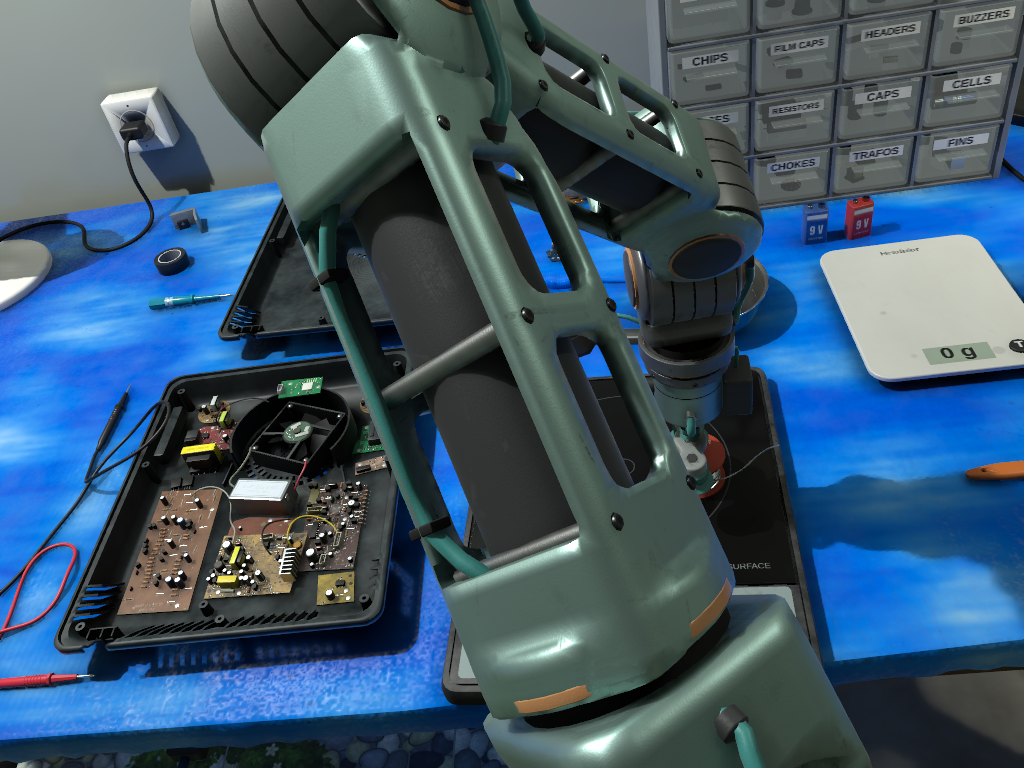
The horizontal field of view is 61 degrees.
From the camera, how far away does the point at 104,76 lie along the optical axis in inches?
52.28

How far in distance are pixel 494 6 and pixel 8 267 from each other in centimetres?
117.6

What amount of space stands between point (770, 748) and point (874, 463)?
0.563 meters

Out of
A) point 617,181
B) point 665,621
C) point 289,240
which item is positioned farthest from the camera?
point 289,240

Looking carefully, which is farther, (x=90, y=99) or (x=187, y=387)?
(x=90, y=99)

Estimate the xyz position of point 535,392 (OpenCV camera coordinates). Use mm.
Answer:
(7, 3, 273)

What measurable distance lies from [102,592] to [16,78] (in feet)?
3.063

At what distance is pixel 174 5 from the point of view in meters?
1.257

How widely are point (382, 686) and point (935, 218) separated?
816 mm

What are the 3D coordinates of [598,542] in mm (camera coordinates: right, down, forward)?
(26, 48, 266)

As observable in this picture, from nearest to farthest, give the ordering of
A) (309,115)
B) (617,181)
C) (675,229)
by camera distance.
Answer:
1. (309,115)
2. (617,181)
3. (675,229)

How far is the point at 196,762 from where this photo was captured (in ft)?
4.886

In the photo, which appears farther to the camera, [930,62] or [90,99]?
[90,99]

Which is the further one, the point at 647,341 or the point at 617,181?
the point at 647,341

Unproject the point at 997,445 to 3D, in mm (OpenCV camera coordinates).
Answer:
(426, 54, 769)

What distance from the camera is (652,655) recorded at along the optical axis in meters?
0.262

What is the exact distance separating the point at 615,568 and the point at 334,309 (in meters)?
0.138

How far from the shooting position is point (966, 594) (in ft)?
2.192

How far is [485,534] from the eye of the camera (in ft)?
1.002

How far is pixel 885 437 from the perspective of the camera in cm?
79.6

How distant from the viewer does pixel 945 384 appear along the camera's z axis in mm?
833

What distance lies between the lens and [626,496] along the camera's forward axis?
0.919 ft

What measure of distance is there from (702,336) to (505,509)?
0.365m
